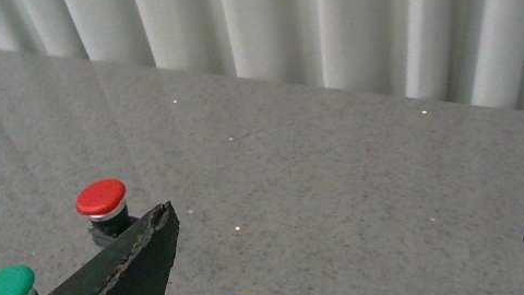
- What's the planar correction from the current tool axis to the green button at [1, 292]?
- Left by 20.3 cm, down by 16.7 cm.
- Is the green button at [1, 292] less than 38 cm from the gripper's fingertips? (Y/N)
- Y.
